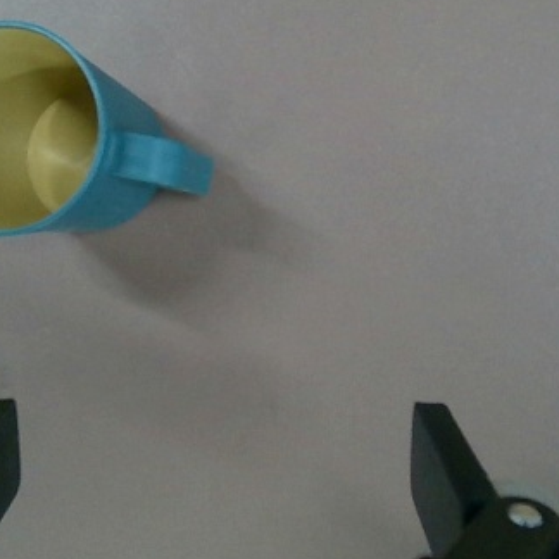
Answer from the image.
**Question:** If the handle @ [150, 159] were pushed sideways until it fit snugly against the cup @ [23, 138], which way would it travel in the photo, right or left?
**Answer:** Left.

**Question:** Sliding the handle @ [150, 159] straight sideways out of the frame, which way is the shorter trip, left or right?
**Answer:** Left.

